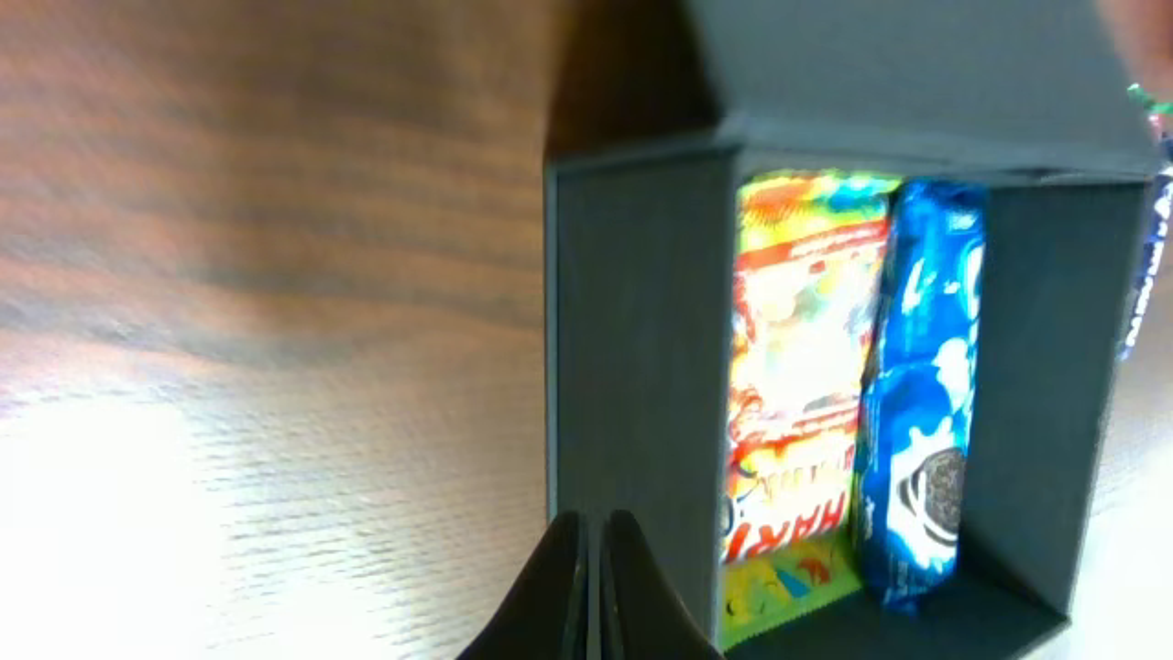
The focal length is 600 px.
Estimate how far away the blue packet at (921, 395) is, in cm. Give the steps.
True size ≈ 4.3 cm
Opposite edges: (865, 389), (973, 401)
Size in pixels = √((973 - 865)² + (401 - 389)²) = 109 px
Depth = focal length · true size / size in pixels = 600 · 4.3 / 109 = 23.7 cm
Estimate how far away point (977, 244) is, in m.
0.227
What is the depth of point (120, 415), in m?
0.139
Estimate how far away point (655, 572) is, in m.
0.071
